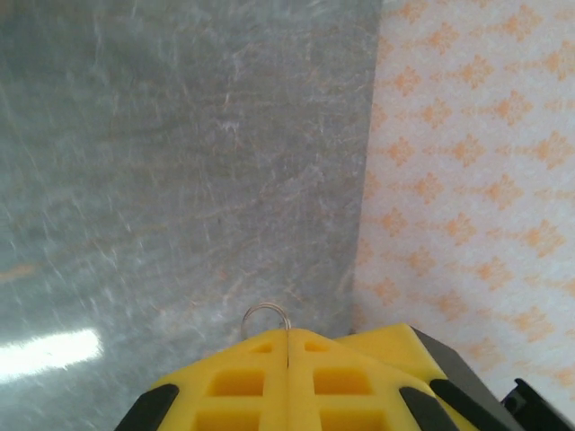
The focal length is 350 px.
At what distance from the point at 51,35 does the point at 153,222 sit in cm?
15.7

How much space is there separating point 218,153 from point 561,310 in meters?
0.576

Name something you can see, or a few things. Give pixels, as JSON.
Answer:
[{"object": "thin wire ring", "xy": [268, 314]}]

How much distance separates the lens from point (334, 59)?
1.768 ft

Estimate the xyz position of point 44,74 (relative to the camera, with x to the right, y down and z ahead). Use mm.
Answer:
(-164, -97, 240)

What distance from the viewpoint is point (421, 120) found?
686mm

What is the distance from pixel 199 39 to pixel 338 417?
357 millimetres

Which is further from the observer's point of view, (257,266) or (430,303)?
(430,303)

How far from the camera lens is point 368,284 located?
0.739m

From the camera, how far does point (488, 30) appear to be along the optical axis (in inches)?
24.36

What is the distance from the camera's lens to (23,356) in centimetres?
24.7

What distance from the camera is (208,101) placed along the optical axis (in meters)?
0.355

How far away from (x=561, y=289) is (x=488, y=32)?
0.452m

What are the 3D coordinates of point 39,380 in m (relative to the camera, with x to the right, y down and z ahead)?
(-0.179, 0.120, 0.256)

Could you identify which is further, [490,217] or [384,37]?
[384,37]

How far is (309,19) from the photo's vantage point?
477mm

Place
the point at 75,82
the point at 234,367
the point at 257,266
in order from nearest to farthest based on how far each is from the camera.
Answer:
the point at 234,367
the point at 75,82
the point at 257,266

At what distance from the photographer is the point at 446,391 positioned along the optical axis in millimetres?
111
